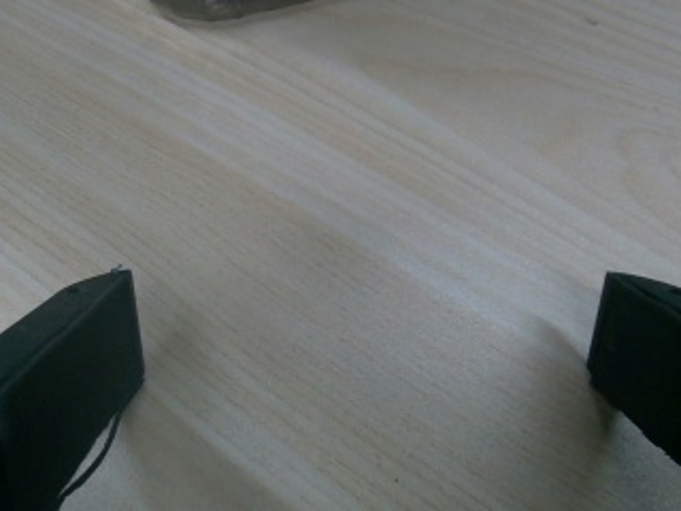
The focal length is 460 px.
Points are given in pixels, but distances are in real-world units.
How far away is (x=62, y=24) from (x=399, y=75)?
108 millimetres

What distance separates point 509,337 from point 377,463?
0.039 metres

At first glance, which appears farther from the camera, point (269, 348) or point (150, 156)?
point (150, 156)

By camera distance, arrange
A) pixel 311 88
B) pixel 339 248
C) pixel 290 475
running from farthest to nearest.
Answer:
pixel 311 88 > pixel 339 248 > pixel 290 475

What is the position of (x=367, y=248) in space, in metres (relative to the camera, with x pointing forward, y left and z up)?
(0.111, -0.006, 0.002)

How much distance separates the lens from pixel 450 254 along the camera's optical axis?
111 millimetres

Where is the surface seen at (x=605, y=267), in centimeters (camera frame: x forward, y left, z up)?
(11.1, -6.2, -0.3)

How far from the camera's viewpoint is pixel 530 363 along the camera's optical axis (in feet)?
0.327

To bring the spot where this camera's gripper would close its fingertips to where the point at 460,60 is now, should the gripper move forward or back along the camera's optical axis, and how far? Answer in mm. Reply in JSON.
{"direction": "forward", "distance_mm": 28}

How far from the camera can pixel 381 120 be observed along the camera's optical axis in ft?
0.423

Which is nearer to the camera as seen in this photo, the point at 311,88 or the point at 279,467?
the point at 279,467

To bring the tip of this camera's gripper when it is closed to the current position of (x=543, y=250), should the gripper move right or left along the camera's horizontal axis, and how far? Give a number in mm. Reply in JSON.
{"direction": "right", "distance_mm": 44}

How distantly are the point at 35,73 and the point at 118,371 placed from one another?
111mm

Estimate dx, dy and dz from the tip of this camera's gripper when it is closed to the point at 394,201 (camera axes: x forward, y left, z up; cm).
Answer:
(0.4, -0.9, 2.0)

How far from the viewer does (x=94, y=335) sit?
0.064 meters

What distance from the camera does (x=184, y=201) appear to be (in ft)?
0.377

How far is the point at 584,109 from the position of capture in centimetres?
13.3

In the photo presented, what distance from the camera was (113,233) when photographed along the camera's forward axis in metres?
0.110

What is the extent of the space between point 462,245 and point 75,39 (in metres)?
0.132

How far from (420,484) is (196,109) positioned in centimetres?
10.9

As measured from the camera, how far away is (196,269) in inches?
4.20

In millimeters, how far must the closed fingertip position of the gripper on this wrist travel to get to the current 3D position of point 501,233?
36

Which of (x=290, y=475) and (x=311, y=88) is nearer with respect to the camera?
(x=290, y=475)

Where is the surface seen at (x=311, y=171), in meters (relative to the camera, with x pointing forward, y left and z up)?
(0.120, 0.008, 0.022)

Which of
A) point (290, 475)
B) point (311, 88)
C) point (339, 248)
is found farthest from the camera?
point (311, 88)

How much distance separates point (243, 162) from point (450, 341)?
0.068 metres

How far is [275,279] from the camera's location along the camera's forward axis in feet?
0.348
